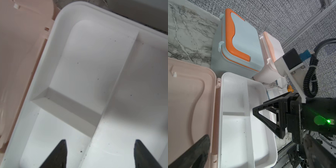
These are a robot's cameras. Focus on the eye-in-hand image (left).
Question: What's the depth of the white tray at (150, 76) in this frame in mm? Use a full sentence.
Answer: From the lens, the white tray at (150, 76) is about 127 mm away.

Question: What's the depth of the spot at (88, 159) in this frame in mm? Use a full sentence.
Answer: From the lens, the spot at (88, 159) is about 153 mm away.

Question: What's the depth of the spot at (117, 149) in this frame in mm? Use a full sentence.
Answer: From the lens, the spot at (117, 149) is about 144 mm away.

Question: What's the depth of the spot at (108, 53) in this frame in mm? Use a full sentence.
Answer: From the lens, the spot at (108, 53) is about 140 mm away.

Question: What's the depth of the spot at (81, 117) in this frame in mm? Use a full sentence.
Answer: From the lens, the spot at (81, 117) is about 156 mm away.

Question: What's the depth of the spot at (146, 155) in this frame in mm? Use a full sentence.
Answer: From the lens, the spot at (146, 155) is about 75 mm away.

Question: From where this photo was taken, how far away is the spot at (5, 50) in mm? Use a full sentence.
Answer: The distance from the camera to the spot at (5, 50) comes out to 201 mm.

